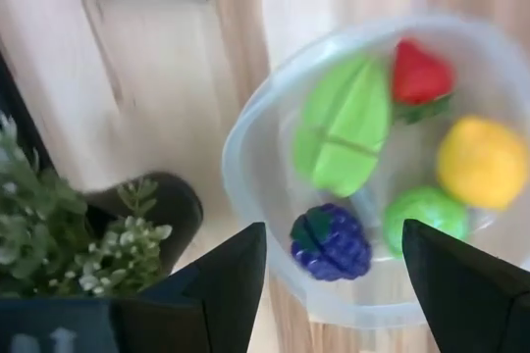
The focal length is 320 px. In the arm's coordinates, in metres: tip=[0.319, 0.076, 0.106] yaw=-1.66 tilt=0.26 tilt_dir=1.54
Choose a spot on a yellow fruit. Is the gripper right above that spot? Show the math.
Yellow fruit: pixel (482, 161)
Where the gripper would land: (356, 169)
Error right in the picture: about 0.061 m
Error up in the picture: about 0.010 m
Picture right, in the arm's axes = (cos(yaw), sin(yaw)) = (cos(-1.66), sin(-1.66)) = (-0.089, -0.996)
Picture up, in the arm's axes = (-sin(yaw), cos(yaw)) = (0.996, -0.089)
Move = error right * picture right + error up * picture up = 0.061 * (-0.089, -0.996) + 0.010 * (0.996, -0.089) = (0.005, -0.062) m
New position = tip + move = (0.319, 0.076) + (0.005, -0.062) = (0.324, 0.014) m
Length of the move = sqrt(0.005^2 + (-0.062)^2) = 0.062 m
Lined up (within 0.02 m)? 0.062 >= 0.02, so no
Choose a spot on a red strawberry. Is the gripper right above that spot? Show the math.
Red strawberry: pixel (421, 74)
Where the gripper would land: (356, 169)
Error right in the picture: about 0.029 m
Error up in the picture: about 0.049 m
Picture right, in the arm's axes = (cos(yaw), sin(yaw)) = (cos(-1.66), sin(-1.66)) = (-0.089, -0.996)
Picture up, in the arm's axes = (-sin(yaw), cos(yaw)) = (0.996, -0.089)
Move = error right * picture right + error up * picture up = 0.029 * (-0.089, -0.996) + 0.049 * (0.996, -0.089) = (0.046, -0.033) m
New position = tip + move = (0.319, 0.076) + (0.046, -0.033) = (0.365, 0.043) m
Length of the move = sqrt(0.046^2 + (-0.033)^2) = 0.057 m
Lined up (within 0.02 m)? 0.057 >= 0.02, so no
